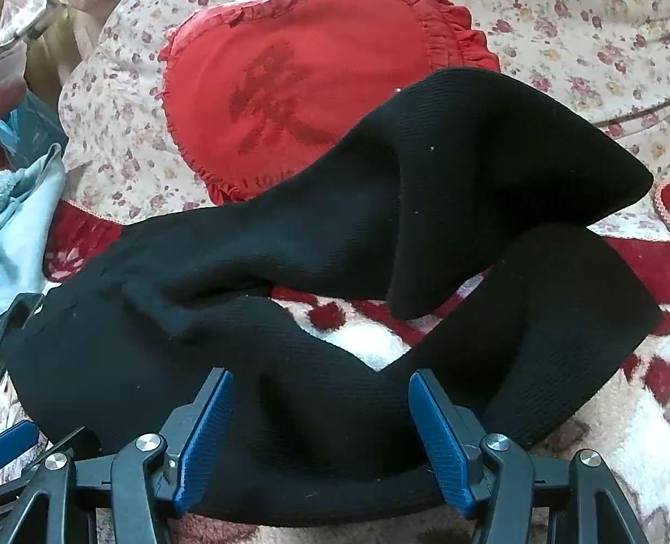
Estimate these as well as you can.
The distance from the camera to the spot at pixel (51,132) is 703 millimetres.
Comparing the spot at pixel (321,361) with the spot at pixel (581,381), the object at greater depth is the spot at pixel (321,361).
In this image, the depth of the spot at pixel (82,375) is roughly 175 millimetres.
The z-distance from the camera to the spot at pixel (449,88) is 127 millimetres.
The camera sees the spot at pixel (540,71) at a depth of 320 millimetres.
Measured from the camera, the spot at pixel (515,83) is 116 millimetres away.
